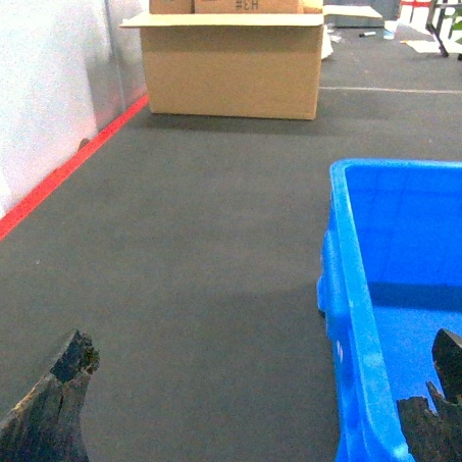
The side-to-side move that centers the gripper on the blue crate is 23.2 cm to the right.
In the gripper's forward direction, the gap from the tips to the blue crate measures 34.0 cm.
